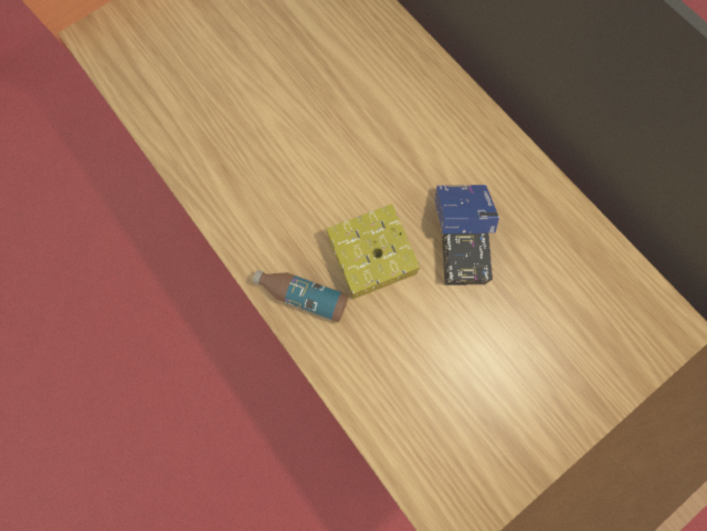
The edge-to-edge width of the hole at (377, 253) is 0.022 m.
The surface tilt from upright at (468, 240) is 90°.
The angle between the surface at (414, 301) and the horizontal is 0°.
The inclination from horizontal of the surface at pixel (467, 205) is 34°.
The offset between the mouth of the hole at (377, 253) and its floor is 0.035 m.
